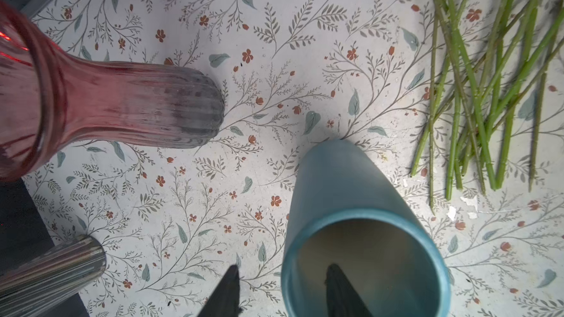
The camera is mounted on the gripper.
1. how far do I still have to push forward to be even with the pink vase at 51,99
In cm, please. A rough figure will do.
5 centimetres.
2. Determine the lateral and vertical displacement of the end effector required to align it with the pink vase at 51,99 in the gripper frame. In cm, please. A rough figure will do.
12 centimetres left, 6 centimetres up.
